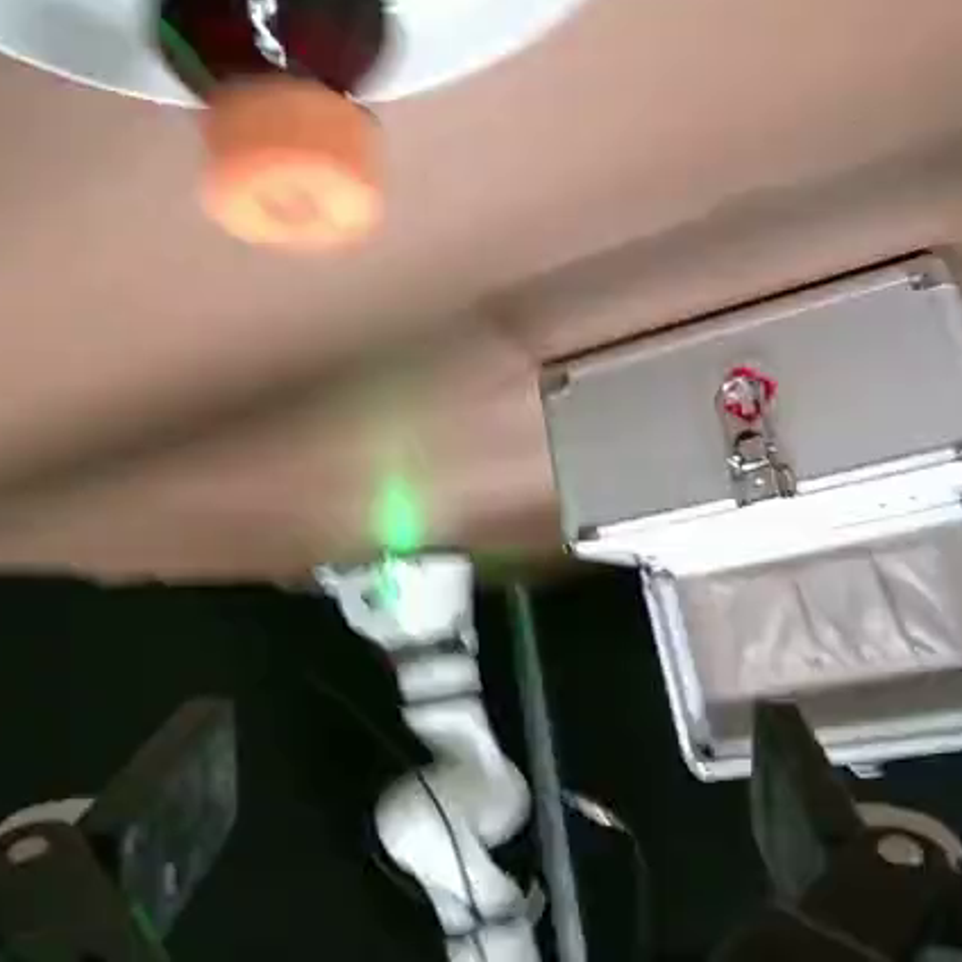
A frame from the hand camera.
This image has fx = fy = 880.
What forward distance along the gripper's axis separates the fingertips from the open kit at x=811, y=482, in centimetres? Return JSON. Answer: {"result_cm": 32.7}
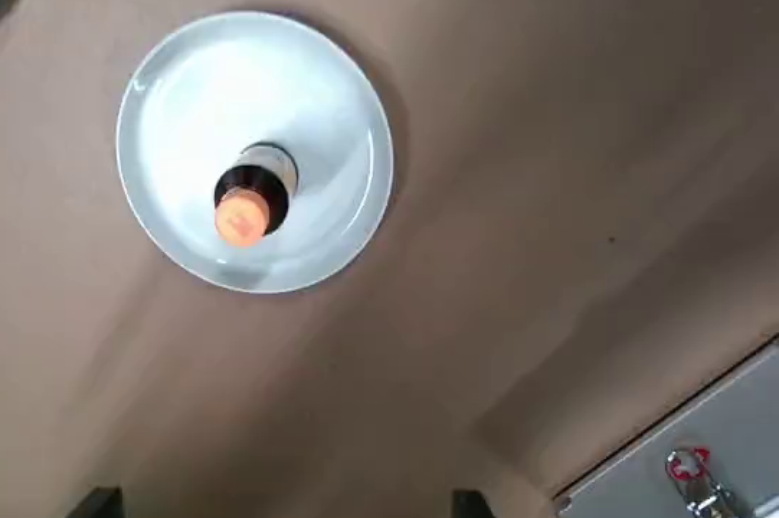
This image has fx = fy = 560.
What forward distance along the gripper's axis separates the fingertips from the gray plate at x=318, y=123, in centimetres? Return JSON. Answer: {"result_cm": 23.2}
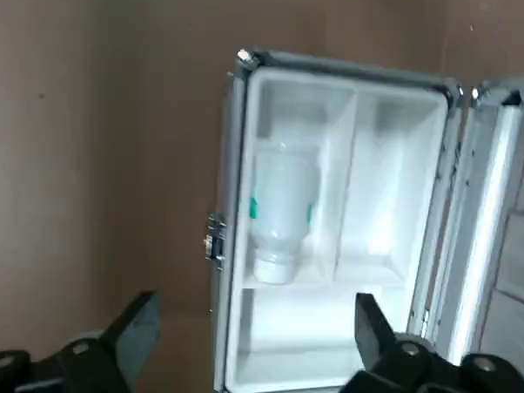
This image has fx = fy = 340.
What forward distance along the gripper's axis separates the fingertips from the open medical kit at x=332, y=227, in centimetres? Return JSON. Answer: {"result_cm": 10.4}
